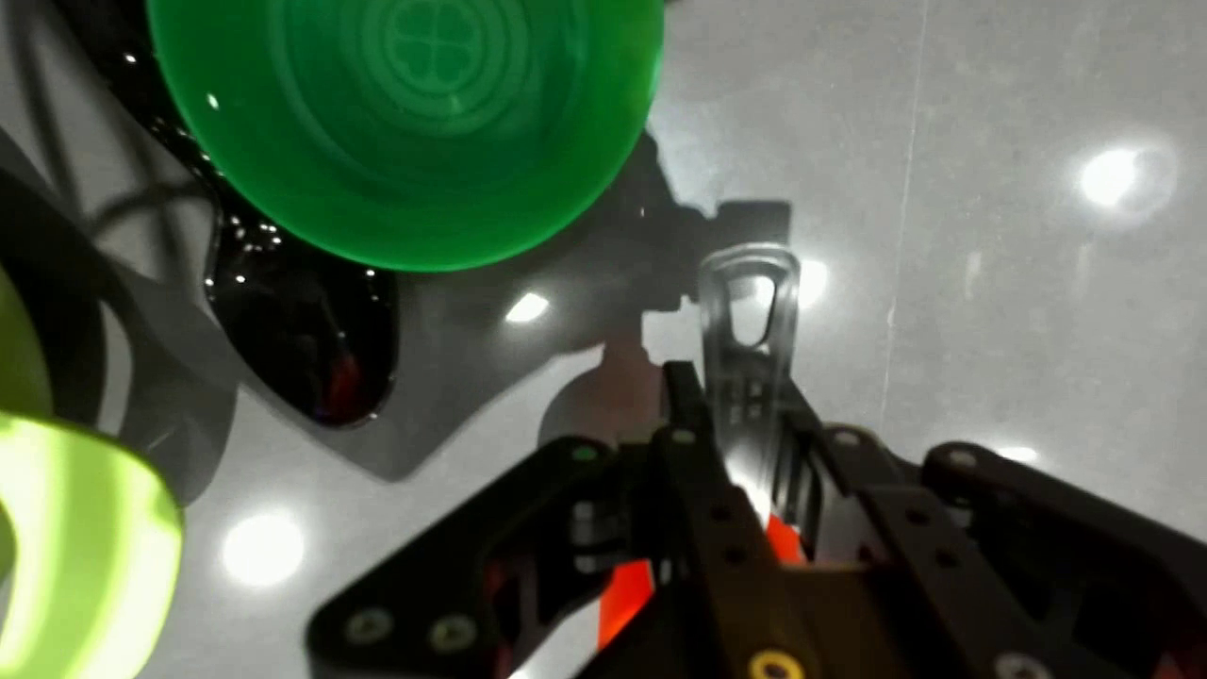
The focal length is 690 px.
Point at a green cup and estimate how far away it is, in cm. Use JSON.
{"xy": [421, 125], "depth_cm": 21.2}
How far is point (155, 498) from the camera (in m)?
0.165
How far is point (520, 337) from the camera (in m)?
0.243
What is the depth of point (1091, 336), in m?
0.276
